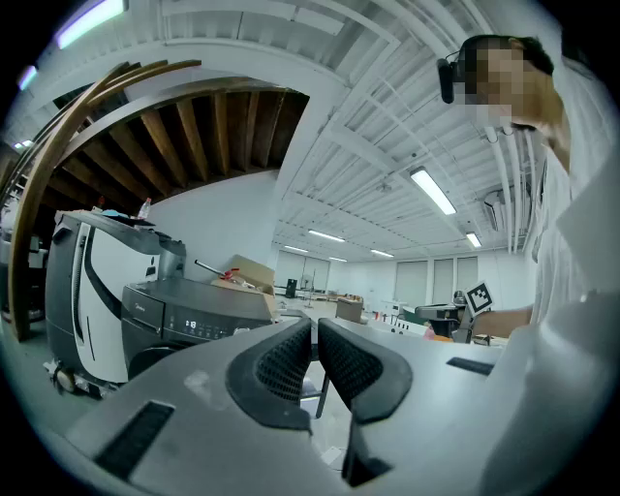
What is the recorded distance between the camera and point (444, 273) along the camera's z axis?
3799 millimetres

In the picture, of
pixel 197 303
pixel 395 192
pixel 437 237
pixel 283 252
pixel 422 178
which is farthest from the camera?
pixel 283 252

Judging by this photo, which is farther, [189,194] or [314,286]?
[314,286]

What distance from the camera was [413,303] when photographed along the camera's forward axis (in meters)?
4.323

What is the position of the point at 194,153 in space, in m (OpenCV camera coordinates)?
(-1.102, -0.882, 1.013)

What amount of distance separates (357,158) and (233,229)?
181.3cm

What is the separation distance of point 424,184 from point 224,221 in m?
2.428

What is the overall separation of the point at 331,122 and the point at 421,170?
100.0cm

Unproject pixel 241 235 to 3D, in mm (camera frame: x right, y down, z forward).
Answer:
(-900, -148, 1774)

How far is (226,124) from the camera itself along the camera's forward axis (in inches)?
38.66

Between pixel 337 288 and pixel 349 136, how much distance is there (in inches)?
211.20

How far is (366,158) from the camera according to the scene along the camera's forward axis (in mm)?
1415

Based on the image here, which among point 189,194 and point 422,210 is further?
point 422,210

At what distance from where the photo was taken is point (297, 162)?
5.340 feet

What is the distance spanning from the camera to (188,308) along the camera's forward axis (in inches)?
14.66

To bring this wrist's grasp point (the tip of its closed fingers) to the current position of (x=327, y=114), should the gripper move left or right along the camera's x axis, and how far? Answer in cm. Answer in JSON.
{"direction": "right", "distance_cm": 13.0}

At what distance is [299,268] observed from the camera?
224.78 inches

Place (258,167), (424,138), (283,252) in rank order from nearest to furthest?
(424,138) → (258,167) → (283,252)

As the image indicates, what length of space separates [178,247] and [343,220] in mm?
3037

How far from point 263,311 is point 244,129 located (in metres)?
1.520

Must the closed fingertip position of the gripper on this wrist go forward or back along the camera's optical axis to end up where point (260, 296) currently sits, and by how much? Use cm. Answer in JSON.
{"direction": "forward", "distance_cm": 74.5}

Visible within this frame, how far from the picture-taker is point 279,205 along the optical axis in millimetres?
2665

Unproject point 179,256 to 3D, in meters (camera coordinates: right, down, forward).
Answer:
(-1.255, 0.085, 1.115)

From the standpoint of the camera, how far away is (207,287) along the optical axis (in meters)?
0.742

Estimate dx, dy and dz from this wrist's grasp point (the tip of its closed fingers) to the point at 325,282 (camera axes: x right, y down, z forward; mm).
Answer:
(564, 1361, 5669)

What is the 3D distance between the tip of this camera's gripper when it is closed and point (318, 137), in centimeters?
158.5

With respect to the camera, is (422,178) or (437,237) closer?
(422,178)
